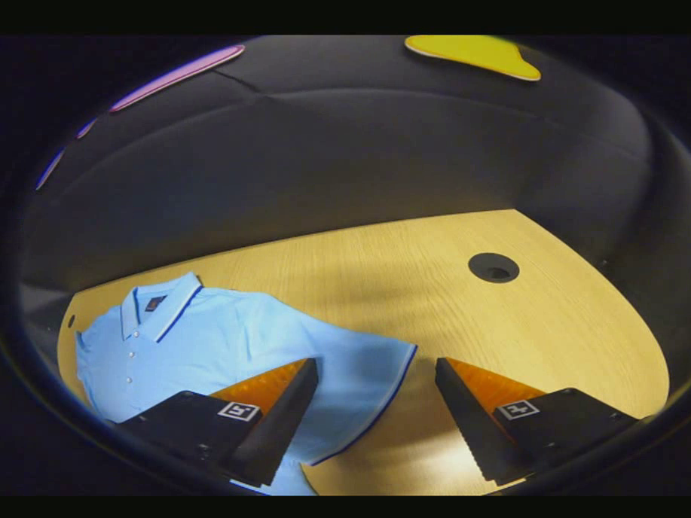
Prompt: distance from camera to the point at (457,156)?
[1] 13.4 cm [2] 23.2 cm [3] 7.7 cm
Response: 2

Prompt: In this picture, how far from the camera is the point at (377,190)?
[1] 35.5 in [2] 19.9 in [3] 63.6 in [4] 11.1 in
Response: 4

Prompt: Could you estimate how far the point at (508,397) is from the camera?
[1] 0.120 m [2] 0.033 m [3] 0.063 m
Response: 3

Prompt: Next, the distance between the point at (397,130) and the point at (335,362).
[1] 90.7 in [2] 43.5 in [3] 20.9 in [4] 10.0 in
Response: 4

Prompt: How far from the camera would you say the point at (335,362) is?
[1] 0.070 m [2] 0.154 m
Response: 2

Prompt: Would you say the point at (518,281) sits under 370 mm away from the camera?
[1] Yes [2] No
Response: 1

